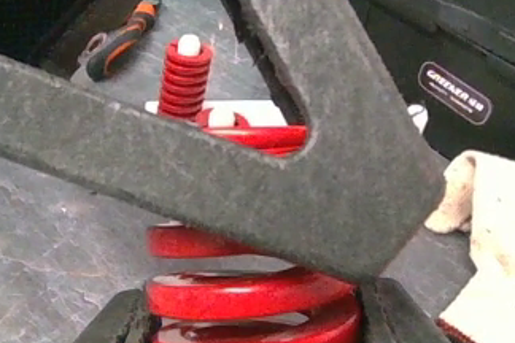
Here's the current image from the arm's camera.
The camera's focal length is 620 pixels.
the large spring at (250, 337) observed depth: 8.0 cm
